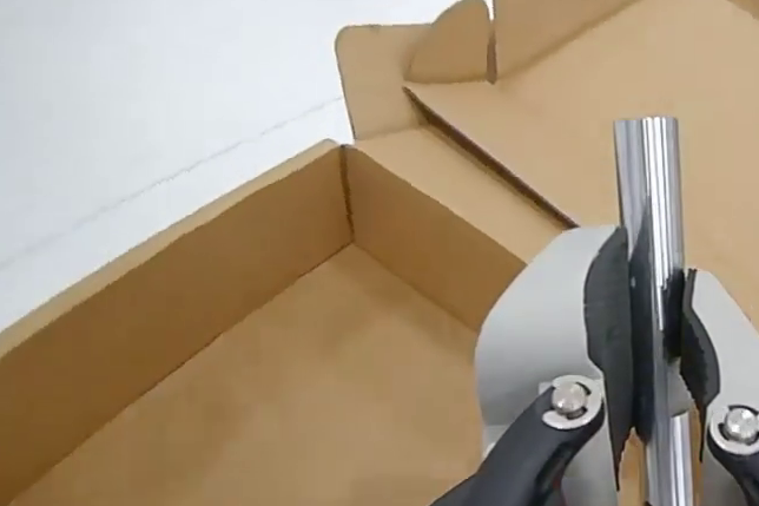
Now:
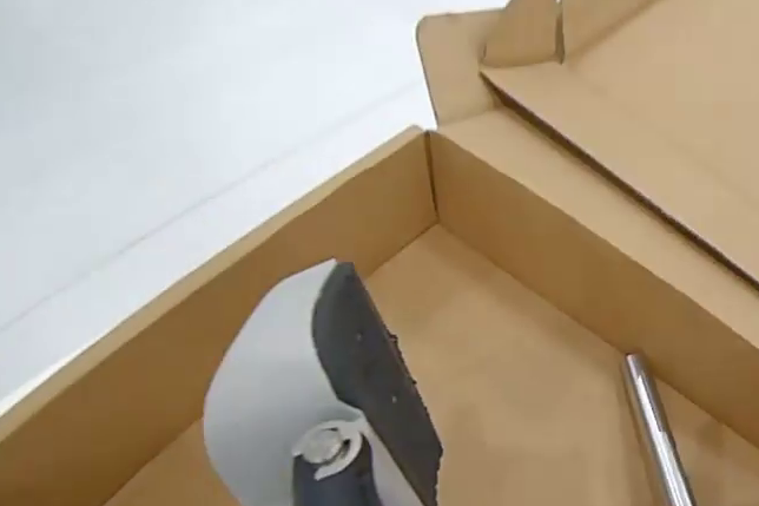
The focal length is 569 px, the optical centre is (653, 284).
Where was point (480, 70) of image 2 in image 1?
[404, 84]
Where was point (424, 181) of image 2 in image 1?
[339, 197]
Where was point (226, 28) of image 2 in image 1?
[140, 28]
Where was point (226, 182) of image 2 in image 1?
[129, 191]
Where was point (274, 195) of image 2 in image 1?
[181, 206]
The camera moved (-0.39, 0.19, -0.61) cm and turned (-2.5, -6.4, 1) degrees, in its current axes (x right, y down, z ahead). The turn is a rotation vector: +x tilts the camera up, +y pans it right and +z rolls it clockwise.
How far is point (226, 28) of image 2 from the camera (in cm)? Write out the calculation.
Match in image 1: (140, 28)
Lens distortion: too large to triangulate
Depth by eye ≈ 126.1 cm
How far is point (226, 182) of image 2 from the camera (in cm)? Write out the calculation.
Match in image 1: (129, 191)
Lens distortion: too large to triangulate
Depth by eye ≈ 107.8 cm
